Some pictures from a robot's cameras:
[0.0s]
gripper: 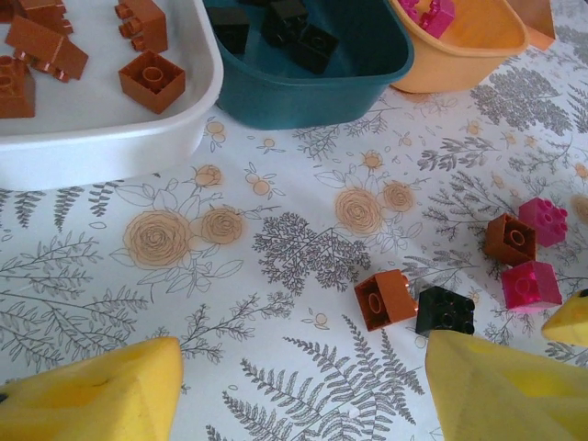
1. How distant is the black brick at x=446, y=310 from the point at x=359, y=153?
143 millimeters.
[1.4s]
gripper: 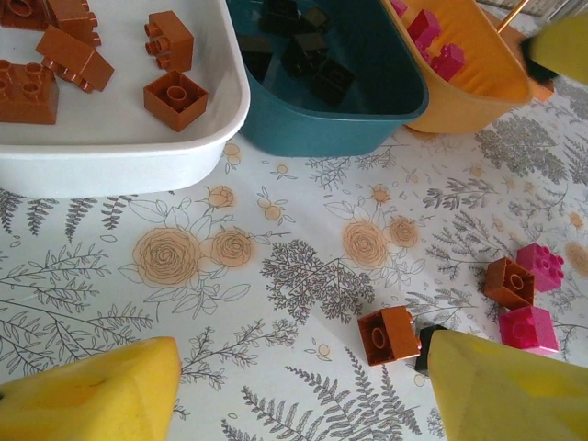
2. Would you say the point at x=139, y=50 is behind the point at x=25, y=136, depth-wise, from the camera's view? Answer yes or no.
Yes.
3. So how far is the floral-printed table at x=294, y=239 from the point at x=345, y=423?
123 millimeters.
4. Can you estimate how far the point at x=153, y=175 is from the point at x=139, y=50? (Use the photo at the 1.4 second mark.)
143 millimeters.
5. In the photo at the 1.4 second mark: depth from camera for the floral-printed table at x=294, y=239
262 millimeters.
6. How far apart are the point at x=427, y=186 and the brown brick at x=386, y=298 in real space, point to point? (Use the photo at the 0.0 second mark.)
135 millimeters.
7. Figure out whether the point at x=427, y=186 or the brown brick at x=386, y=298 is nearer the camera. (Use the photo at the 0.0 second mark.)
The brown brick at x=386, y=298.
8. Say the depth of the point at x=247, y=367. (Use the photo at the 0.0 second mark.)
208 millimeters.
